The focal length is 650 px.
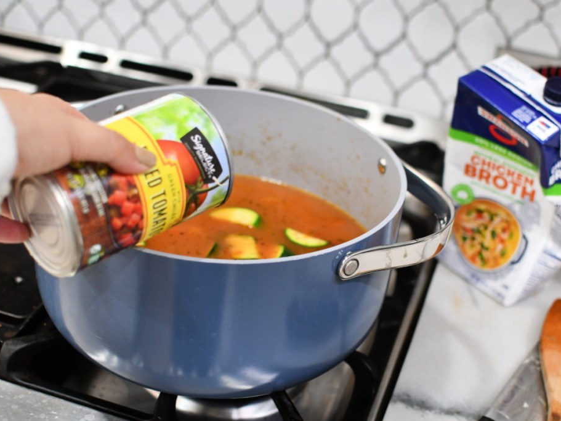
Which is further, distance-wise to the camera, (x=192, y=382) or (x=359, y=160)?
(x=359, y=160)

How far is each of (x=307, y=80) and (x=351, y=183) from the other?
0.30 metres

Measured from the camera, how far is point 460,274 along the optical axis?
84 cm

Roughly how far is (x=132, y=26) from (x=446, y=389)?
0.74 meters

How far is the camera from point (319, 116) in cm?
77

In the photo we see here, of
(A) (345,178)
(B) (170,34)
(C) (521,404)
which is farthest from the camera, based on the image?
(B) (170,34)

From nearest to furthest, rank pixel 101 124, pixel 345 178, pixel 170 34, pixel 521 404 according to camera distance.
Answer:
pixel 101 124 → pixel 521 404 → pixel 345 178 → pixel 170 34

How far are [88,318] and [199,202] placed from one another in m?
0.14

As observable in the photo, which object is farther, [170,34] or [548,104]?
[170,34]

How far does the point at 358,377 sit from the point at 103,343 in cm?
27

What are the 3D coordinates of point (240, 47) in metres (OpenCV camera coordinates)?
(-0.06, -0.26, 1.04)

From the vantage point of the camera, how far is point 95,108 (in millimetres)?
669

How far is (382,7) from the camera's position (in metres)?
0.95

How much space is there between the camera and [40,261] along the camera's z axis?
487 mm

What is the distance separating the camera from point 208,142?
1.71 feet

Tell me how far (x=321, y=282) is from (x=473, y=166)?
35cm

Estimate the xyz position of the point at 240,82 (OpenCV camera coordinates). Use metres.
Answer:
(-0.06, -0.21, 1.05)

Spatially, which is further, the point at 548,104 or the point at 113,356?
the point at 548,104

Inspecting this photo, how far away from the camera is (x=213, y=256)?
71 centimetres

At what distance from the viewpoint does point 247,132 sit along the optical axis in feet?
2.69

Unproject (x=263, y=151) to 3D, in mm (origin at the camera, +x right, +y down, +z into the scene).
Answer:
(-22, -77, 848)

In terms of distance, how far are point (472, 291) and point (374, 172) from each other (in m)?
0.21

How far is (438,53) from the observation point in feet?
3.16
